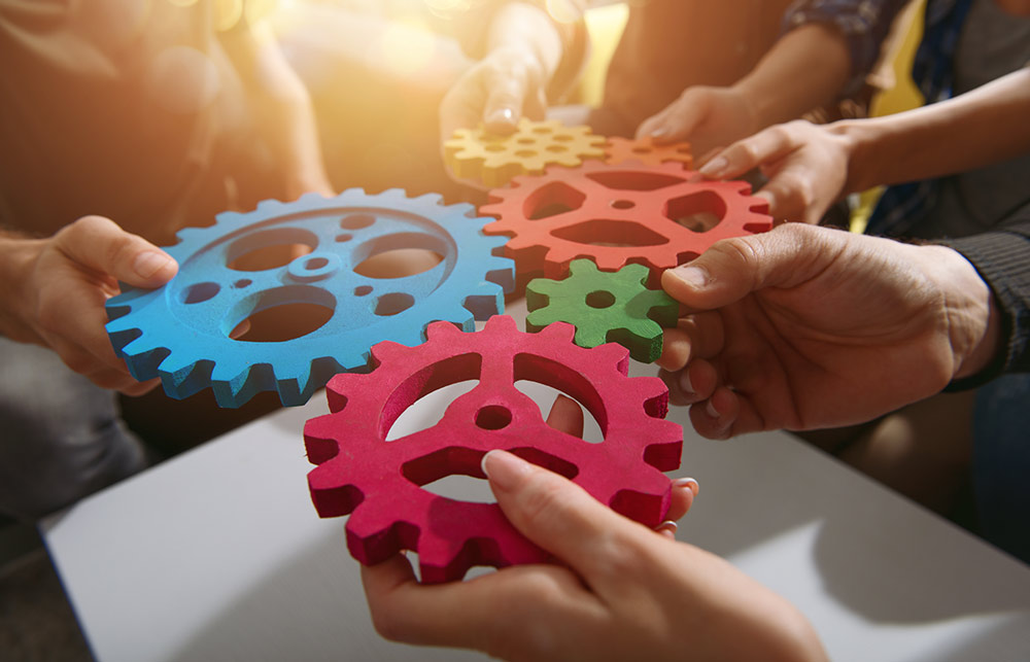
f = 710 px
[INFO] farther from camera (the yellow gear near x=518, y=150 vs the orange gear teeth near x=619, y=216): yellow gear
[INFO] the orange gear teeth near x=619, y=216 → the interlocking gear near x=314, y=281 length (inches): 6.9
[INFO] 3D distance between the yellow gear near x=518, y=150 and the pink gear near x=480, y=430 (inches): 11.2
